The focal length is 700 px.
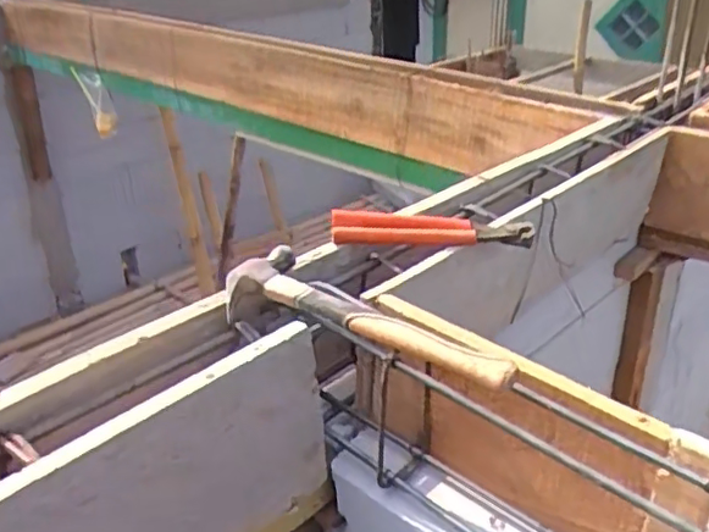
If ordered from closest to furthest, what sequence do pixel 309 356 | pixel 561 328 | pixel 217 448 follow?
pixel 217 448 → pixel 309 356 → pixel 561 328

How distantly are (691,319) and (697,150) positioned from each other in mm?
716

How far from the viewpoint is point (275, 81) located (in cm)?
174.4

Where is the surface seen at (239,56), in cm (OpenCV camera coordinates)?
(-28.0, -51.2, 171.3)

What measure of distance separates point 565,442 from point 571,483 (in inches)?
1.51

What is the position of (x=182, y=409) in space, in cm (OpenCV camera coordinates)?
(-12.8, 10.6, 52.0)

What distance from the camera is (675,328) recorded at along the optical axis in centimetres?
172.9

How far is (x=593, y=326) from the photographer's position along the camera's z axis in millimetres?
1226

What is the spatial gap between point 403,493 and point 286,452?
11.7 cm

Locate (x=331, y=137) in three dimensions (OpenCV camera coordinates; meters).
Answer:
(-0.057, -0.315, 1.713)

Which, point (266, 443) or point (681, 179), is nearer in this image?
point (266, 443)

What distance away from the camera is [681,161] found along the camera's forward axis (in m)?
1.197

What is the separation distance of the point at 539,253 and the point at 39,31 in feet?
6.496

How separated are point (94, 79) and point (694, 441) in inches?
82.36

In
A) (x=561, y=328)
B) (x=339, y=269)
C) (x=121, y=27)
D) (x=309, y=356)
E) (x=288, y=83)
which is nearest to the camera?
(x=309, y=356)

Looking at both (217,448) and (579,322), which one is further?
(579,322)

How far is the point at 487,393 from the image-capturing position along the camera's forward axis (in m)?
0.598

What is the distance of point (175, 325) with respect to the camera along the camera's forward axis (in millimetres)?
621

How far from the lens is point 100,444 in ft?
1.563

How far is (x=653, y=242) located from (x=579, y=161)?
292 millimetres

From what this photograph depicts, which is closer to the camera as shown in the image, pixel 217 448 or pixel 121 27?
pixel 217 448

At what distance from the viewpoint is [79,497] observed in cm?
47.4

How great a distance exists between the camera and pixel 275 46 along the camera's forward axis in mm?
1616
